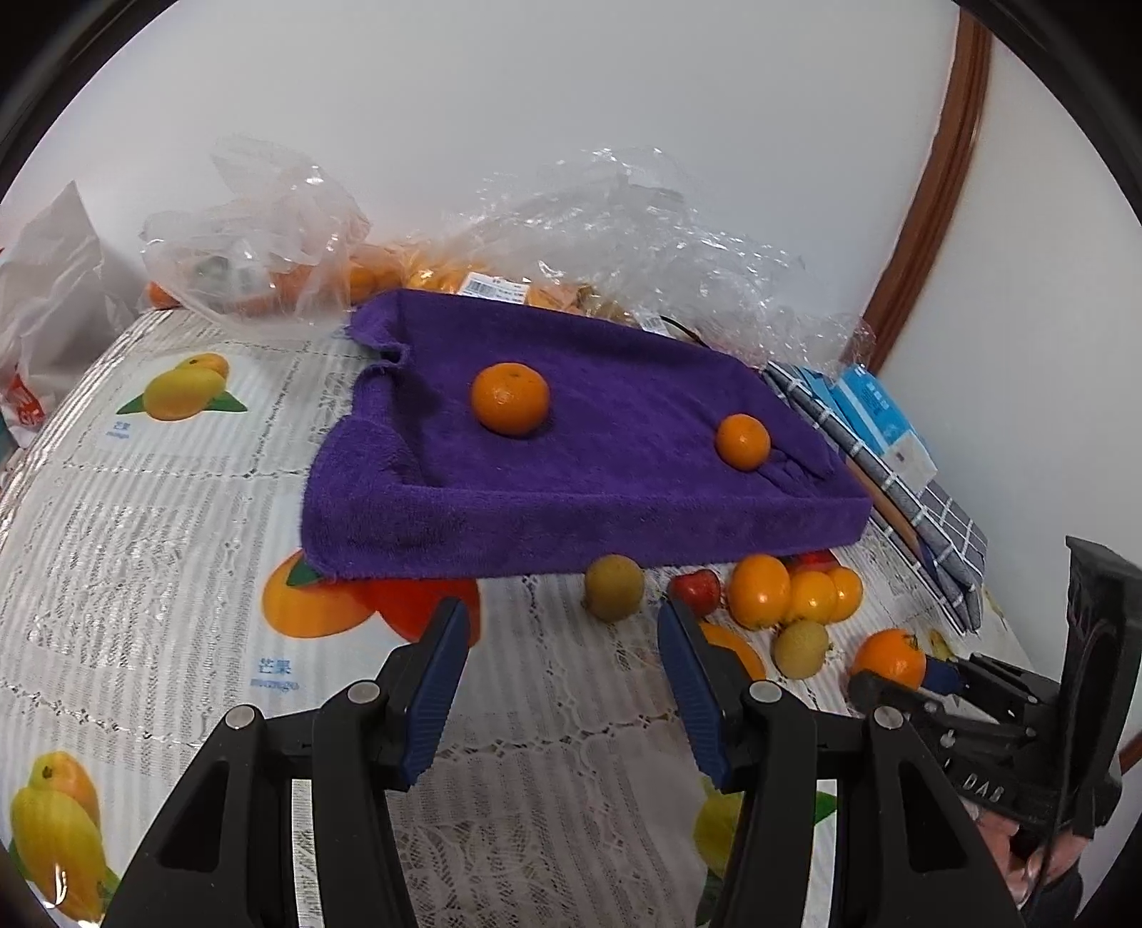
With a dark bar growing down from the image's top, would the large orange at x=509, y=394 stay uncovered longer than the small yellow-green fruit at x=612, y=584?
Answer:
No
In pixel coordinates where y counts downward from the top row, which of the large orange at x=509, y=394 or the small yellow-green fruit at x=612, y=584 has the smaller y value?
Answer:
The large orange
